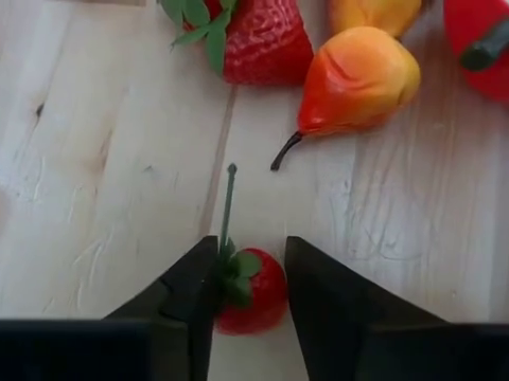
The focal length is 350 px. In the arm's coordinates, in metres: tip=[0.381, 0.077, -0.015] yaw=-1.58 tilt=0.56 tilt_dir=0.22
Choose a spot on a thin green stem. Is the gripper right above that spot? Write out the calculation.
Thin green stem: at (227, 206)
Spot straight below the gripper: (254, 250)
Gap right in the picture ≈ -0.009 m
Gap up in the picture ≈ 0.015 m
Picture right, in the arm's axes = (cos(yaw), sin(yaw)) = (cos(-1.58), sin(-1.58)) = (-0.009, -1.000)
Picture up, in the arm's axes = (-sin(yaw), cos(yaw)) = (1.000, -0.009)
Move = gap right × picture right + gap up × picture up = -0.009 × (-0.009, -1.000) + 0.015 × (1.000, -0.009) = (0.015, 0.009) m
New position = tip + move = (0.381, 0.077) + (0.015, 0.009) = (0.396, 0.086) m
Distance to move = √(0.015² + 0.009²) = 0.017 m
Lined up (within 0.02 m)? 0.017 < 0.02, so yes
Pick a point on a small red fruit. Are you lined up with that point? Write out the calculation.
Small red fruit: at (250, 300)
Spot straight below the gripper: (254, 250)
Gap right in the picture ≈ -0.001 m
Gap up in the picture ≈ -0.014 m
Picture right, in the arm's axes = (cos(yaw), sin(yaw)) = (cos(-1.58), sin(-1.58)) = (-0.009, -1.000)
Picture up, in the arm's axes = (-sin(yaw), cos(yaw)) = (1.000, -0.009)
Move = gap right × picture right + gap up × picture up = -0.001 × (-0.009, -1.000) + (-0.014) × (1.000, -0.009) = (-0.014, 0.001) m
New position = tip + move = (0.381, 0.077) + (-0.014, 0.001) = (0.367, 0.078) m
Distance to move = √((-0.014)² + 0.001²) = 0.014 m
Lined up (within 0.02 m)? 0.014 < 0.02, so yes
